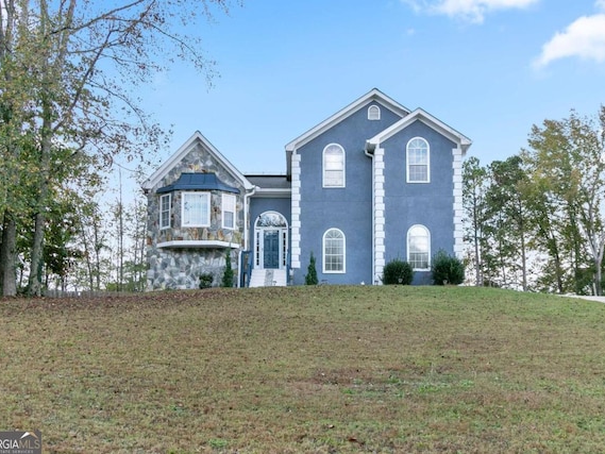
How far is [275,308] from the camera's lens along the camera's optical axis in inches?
688

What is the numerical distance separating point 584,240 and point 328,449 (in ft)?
106

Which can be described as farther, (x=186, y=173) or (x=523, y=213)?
(x=523, y=213)

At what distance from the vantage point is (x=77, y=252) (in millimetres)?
27662

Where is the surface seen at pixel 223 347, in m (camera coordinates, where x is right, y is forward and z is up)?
(-1.57, 13.25, -2.40)

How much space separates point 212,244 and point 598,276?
68.8 feet

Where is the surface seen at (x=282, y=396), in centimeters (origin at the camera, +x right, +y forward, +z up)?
(-30, 970, -247)

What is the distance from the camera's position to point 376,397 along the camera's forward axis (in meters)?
9.75

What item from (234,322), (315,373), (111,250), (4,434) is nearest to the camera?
(4,434)

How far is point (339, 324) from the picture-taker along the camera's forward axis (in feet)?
51.2

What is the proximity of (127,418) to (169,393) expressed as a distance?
136 cm

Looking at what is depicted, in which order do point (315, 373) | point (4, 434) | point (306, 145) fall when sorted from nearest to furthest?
point (4, 434) → point (315, 373) → point (306, 145)

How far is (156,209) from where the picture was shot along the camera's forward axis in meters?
25.1

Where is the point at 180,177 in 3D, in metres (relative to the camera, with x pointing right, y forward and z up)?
(-4.57, 24.86, 1.87)

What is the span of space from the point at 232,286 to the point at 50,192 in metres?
6.80

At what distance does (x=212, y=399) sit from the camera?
950cm

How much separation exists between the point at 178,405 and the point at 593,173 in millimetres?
30456

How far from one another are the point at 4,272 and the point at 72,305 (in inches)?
156

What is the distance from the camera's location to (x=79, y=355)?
12.4 metres

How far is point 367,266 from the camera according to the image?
24276 millimetres

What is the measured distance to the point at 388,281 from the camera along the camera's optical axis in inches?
912

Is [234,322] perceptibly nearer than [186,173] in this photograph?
Yes
